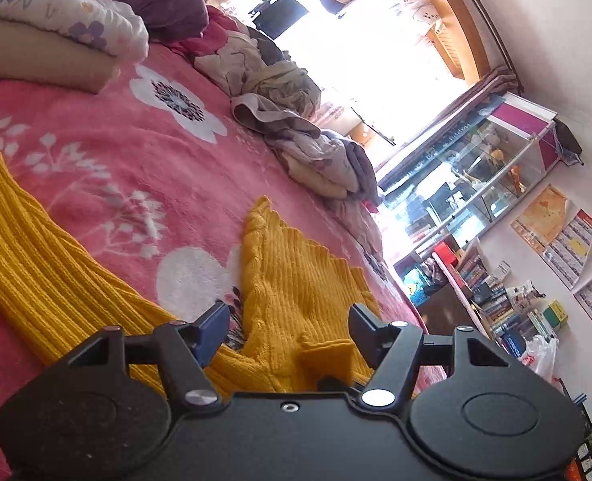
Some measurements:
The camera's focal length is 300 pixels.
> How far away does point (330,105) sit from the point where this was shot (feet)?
11 feet.
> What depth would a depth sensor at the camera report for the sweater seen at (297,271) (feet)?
1 foot.
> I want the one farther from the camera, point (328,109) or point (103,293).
Point (328,109).
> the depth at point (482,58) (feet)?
6 feet.
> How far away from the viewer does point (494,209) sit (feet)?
6 feet.
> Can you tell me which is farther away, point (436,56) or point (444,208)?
Point (436,56).
